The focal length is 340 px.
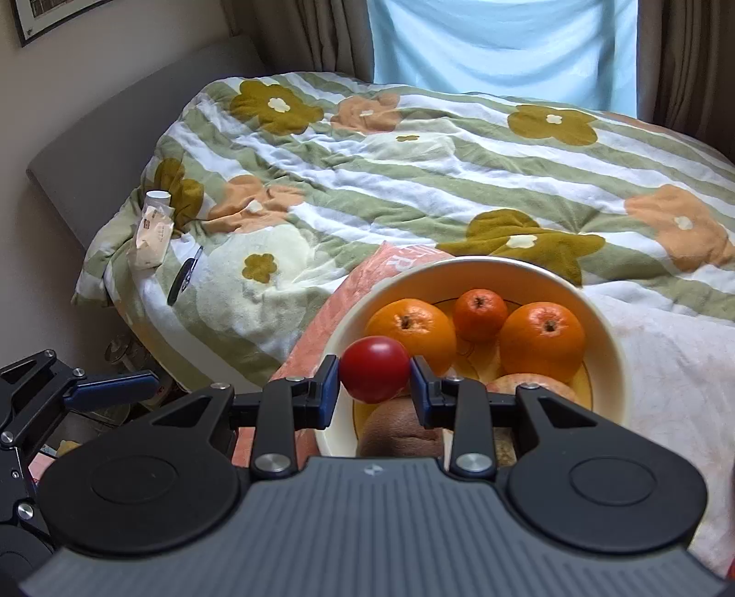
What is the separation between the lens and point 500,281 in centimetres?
24.1

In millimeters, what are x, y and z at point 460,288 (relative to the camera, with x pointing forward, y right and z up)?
(250, 67, -4)

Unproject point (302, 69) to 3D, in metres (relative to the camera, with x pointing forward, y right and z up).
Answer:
(1.258, -0.299, 0.933)

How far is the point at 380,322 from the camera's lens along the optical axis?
0.684 ft

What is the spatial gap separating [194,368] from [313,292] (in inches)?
12.11

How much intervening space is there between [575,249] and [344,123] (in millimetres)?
803

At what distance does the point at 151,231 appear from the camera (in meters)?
0.70

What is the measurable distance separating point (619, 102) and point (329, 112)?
1.17 metres

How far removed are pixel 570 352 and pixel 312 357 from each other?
0.18 metres

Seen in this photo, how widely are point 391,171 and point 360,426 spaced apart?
0.67 m

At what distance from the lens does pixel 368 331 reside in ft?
0.70

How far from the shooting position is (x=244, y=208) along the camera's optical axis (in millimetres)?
776

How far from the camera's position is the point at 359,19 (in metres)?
1.10

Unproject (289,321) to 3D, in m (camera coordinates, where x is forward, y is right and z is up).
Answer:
(0.537, -0.131, -0.060)

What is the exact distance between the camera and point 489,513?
4.3 centimetres

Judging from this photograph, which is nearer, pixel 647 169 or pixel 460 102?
pixel 647 169

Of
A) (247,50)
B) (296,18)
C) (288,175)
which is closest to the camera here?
(288,175)

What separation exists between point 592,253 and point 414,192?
38.0 cm

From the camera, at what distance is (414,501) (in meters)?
0.05

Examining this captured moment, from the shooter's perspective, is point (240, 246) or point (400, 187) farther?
point (400, 187)

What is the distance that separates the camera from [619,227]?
523 mm

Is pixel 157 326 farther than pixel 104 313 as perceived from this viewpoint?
No

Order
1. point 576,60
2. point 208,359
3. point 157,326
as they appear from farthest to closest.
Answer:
point 576,60 → point 157,326 → point 208,359
